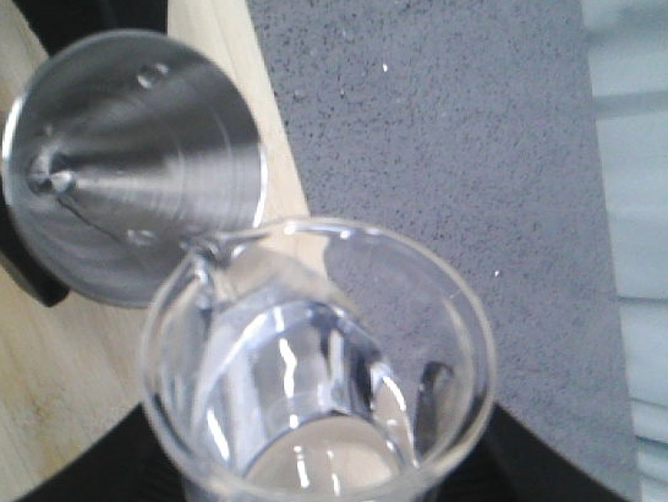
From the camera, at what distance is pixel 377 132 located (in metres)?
0.35

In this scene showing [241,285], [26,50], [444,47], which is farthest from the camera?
[444,47]

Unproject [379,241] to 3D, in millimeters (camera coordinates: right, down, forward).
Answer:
(8, -2, 102)

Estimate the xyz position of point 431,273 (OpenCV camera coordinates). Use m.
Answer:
(0.024, 0.006, 0.148)

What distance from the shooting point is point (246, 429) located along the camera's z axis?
11.3 cm

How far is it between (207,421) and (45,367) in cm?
15.0

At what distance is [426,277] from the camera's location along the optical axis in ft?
0.46

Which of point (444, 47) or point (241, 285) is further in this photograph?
point (444, 47)

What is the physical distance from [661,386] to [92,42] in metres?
0.63

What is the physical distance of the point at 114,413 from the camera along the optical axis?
0.24m

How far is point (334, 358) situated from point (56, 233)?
0.05 metres

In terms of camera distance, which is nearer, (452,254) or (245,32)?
(245,32)

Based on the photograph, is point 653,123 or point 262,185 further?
point 653,123

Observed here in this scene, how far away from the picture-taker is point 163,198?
11.8 cm

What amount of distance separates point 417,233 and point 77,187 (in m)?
0.29

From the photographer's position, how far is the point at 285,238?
0.09 meters

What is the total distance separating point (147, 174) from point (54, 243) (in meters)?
0.02

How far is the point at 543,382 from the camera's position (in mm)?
505

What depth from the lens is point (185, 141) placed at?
11.3 cm

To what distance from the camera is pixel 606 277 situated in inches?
22.12

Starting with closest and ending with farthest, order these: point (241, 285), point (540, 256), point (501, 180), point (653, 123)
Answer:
point (241, 285)
point (501, 180)
point (540, 256)
point (653, 123)

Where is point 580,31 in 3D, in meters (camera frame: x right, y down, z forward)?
(0.200, -0.178, 0.493)

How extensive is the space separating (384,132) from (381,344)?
0.23m
